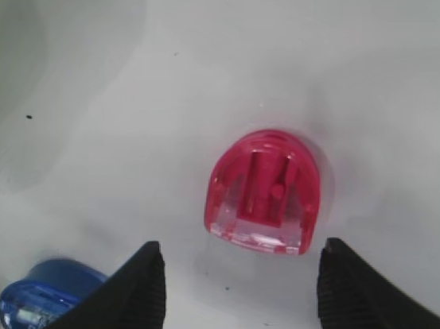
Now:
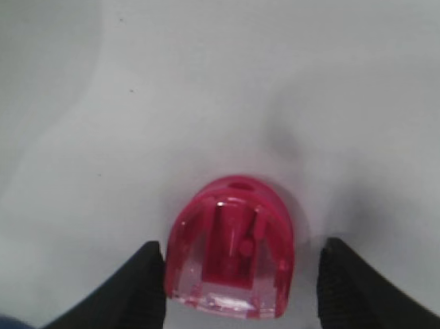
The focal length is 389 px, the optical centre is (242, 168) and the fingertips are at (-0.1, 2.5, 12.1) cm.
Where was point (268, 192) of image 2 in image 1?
[299, 143]
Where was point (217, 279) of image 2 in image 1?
[250, 217]
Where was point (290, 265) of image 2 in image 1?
[316, 208]
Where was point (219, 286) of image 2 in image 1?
[251, 223]
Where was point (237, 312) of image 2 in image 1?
[266, 247]
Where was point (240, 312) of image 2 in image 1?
[269, 247]
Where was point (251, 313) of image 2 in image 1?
[279, 248]
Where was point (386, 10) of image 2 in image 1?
out of view
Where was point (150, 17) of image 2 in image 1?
out of view
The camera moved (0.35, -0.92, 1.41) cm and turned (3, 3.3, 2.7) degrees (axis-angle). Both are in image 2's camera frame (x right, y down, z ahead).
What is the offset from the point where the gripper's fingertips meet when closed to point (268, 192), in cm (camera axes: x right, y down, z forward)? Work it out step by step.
In image 1: (299, 143)
Lens distortion: small
With the camera's turn undone = (299, 143) rotated by (-3, -3.3, -2.7) degrees = (275, 161)
Parallax in y = 161 − 192 = -31 px
Pixels from centre = 161 − 168 = -7 px
Depth = (focal length × move down − pixels from centre × move ahead) ÷ parallax = (389 × (-0.92) − (-7) × 1.41) ÷ (-31) = (-357.88 − (-9.87)) ÷ (-31) = -348.01 ÷ (-31) = 11.2 cm
Right of the camera = (x − centre x) × depth ÷ focal length = (268 − 242) × 11.2 ÷ 389 = 0.7 cm
Down from the camera = (y − centre y) × depth ÷ focal length = (192 − 168) × 11.2 ÷ 389 = 0.7 cm
Offset = (right, down, depth) − fingertips = (0.7, 0.7, 11.2) − (-0.1, 2.5, 12.1) = (0.8, -1.8, -0.9) cm
Would the fingertips close on that exact spot? no
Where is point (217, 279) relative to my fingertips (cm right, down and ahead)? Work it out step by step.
In image 1: (250, 217)
Lens distortion: small
With the camera's turn undone = (250, 217) rotated by (-3, -3.3, -2.7) degrees = (230, 238)
Parallax in y = 238 − 279 = -41 px
Pixels from centre = 238 − 168 = 70 px
Depth = (focal length × move down − pixels from centre × move ahead) ÷ parallax = (389 × (-0.92) − 70 × 1.41) ÷ (-41) = (-357.88 − 98.7) ÷ (-41) = -456.58 ÷ (-41) = 11.1 cm
Right of the camera = (x − centre x) × depth ÷ focal length = (217 − 242) × 11.1 ÷ 389 = -0.7 cm
Down from the camera = (y − centre y) × depth ÷ focal length = (279 − 168) × 11.1 ÷ 389 = 3.2 cm
Offset = (right, down, depth) − fingertips = (-0.7, 3.2, 11.1) − (-0.1, 2.5, 12.1) = (-0.6, 0.7, -1.0) cm
Would the fingertips close on that exact spot? yes
